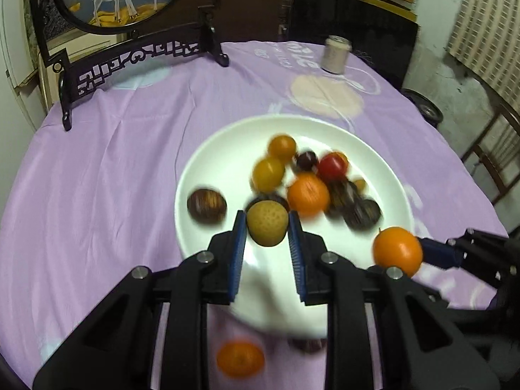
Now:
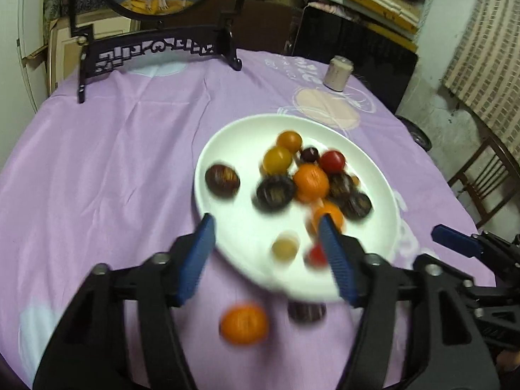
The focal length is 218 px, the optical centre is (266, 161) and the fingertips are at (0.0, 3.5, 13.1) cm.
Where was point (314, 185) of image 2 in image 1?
[311, 200]
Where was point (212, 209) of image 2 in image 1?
[196, 242]
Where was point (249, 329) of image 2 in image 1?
[243, 364]
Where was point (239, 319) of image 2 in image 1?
[232, 356]
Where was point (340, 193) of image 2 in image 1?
[342, 204]
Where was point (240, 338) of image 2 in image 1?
[235, 371]
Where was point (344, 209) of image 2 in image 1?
[350, 221]
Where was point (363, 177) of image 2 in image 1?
[370, 176]
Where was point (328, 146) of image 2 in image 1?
[328, 144]
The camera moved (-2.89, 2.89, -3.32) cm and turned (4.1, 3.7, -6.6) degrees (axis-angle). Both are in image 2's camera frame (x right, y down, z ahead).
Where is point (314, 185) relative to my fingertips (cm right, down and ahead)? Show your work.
Same point in image 1: (311, 200)
Lens distortion: small
With the camera's turn undone = (311, 200) rotated by (-4.1, -3.7, 6.6) degrees = (291, 220)
Parallax in y = 220 - 185 = 35 px
Pixels from centre = 220 - 161 = 59 px
Depth = (focal length * move down - pixels from centre * move ahead) / parallax = (218 * 2.89 - 59 * (-3.32)) / 35 = (630.02 - (-195.88)) / 35 = 825.9 / 35 = 23.6 cm
Right of the camera ~ 5.4 cm
Down from the camera ~ 2.7 cm
Offset = (right, down, depth) - fingertips = (5.4, 2.7, 23.6) - (0.0, 3.5, 13.1) = (5.4, -0.8, 10.5) cm
Between the fingers? no
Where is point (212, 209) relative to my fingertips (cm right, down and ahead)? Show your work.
Same point in image 1: (196, 242)
Lens distortion: too large to triangulate
Estimated depth ~ 20.2 cm
Right of the camera ~ -5.2 cm
Down from the camera ~ 4.7 cm
Offset = (right, down, depth) - fingertips = (-5.2, 4.7, 20.2) - (0.0, 3.5, 13.1) = (-5.2, 1.2, 7.1) cm
Between the fingers? no
